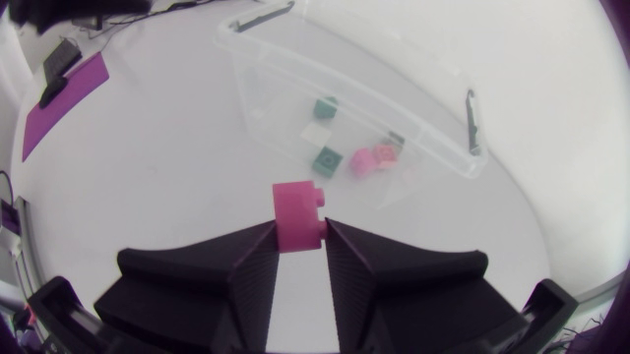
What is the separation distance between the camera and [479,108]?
0.677 feet

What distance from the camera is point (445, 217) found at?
0.316 metres

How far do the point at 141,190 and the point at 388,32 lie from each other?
1.338 feet

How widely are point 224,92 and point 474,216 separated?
0.519m

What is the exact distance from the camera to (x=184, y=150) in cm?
29.7

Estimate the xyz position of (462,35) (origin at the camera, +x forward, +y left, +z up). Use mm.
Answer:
(341, -343, 286)

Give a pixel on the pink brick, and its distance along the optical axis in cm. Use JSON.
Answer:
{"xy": [298, 216], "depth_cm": 9.6}

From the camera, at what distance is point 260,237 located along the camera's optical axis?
0.224 ft

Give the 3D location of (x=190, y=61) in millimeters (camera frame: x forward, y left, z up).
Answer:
(406, 253, 229)

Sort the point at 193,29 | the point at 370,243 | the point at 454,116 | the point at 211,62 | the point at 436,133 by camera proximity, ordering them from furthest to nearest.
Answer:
the point at 193,29
the point at 211,62
the point at 454,116
the point at 436,133
the point at 370,243

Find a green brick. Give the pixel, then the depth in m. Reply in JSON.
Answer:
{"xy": [327, 108], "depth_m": 0.198}

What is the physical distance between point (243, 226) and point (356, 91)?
20.1 cm

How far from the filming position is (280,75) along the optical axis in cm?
18.5

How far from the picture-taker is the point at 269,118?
0.866 ft

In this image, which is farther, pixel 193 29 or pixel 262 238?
pixel 193 29

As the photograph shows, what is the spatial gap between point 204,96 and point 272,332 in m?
0.377

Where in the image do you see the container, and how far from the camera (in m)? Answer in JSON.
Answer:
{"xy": [258, 98], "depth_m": 0.239}

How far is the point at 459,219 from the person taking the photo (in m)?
0.317

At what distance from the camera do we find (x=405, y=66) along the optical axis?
0.896 ft

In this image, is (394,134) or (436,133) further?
(394,134)
